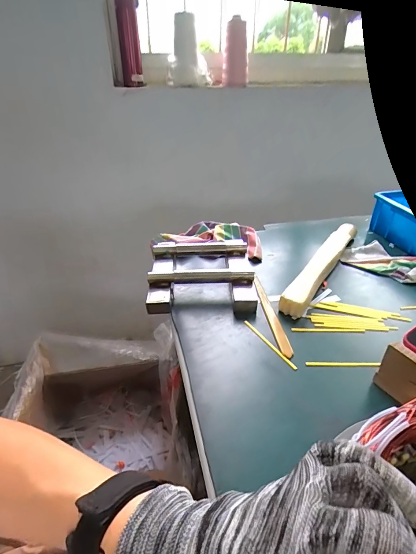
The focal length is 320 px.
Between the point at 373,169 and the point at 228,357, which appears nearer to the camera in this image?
the point at 228,357

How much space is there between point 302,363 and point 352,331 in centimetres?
11.1

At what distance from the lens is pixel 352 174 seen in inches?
64.42

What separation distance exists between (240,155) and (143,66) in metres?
0.528

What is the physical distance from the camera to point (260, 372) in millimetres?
425

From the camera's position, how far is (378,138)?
1.503 m

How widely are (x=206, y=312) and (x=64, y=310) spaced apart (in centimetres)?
110.7

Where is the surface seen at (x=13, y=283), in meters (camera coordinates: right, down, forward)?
(-0.776, 0.025, 1.290)

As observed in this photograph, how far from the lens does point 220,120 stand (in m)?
1.203

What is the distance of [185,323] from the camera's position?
0.511 m

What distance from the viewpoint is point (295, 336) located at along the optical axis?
476mm

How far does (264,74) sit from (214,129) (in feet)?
0.847

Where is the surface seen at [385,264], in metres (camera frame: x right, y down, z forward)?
(0.345, -0.025, 0.630)

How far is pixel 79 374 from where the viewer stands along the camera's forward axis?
0.846 metres

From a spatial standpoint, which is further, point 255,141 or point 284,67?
point 255,141

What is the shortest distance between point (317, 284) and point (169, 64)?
2.858ft

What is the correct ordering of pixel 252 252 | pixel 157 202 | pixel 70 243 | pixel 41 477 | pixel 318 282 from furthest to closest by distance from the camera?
1. pixel 157 202
2. pixel 70 243
3. pixel 252 252
4. pixel 318 282
5. pixel 41 477

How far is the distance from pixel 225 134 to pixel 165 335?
83.5 cm

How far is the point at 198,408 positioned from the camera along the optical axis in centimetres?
38.0

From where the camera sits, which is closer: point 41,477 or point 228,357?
point 41,477

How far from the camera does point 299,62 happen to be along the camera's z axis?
1.180 metres

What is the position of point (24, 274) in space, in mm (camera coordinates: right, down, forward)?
(-725, -10, 1284)

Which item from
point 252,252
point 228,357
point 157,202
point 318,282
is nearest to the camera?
point 228,357
